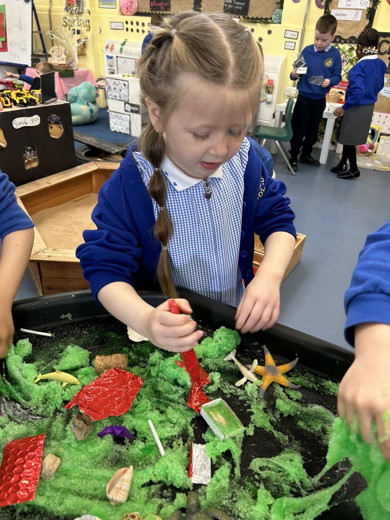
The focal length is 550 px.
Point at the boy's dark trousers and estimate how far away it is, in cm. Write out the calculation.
Pixel: (306, 125)
Endpoints: (297, 157), (311, 99)
Apparent span = sqrt((311 - 297)^2 + (157 - 99)^2) = 60 px
Real span ≈ 48.0 cm
Distance from the camera = focal length * real span / apparent span = 550 * 48.0 / 60 = 440.0 cm
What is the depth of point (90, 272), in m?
1.419
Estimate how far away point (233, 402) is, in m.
1.319
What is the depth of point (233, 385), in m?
1.354
